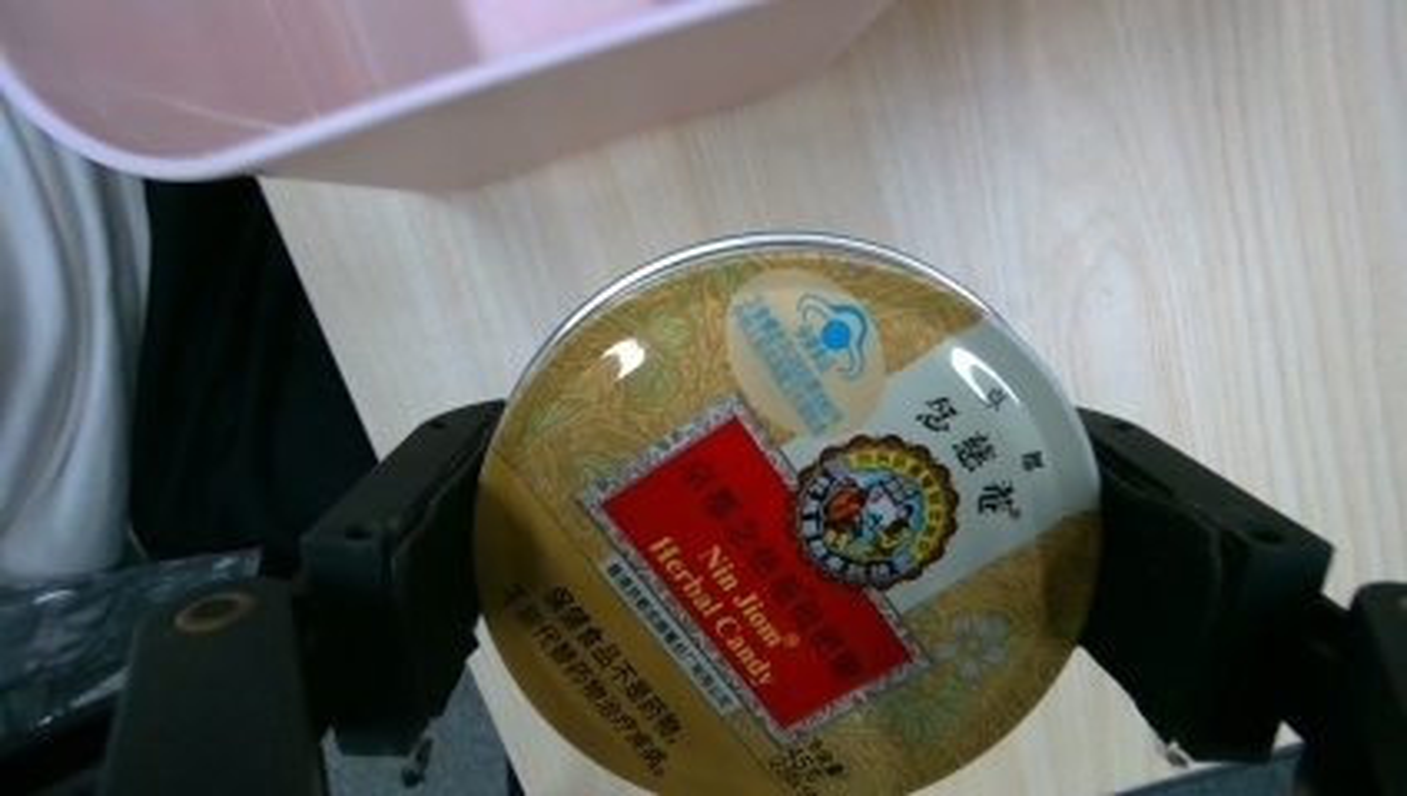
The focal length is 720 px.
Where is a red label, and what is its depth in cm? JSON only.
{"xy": [804, 638], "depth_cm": 7.1}
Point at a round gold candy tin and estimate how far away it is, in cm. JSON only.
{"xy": [788, 522], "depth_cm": 6.8}
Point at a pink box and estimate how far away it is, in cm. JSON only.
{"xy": [296, 94], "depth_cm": 21.8}
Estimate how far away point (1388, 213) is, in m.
0.240
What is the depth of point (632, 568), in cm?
7.0
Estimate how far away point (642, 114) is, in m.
0.181
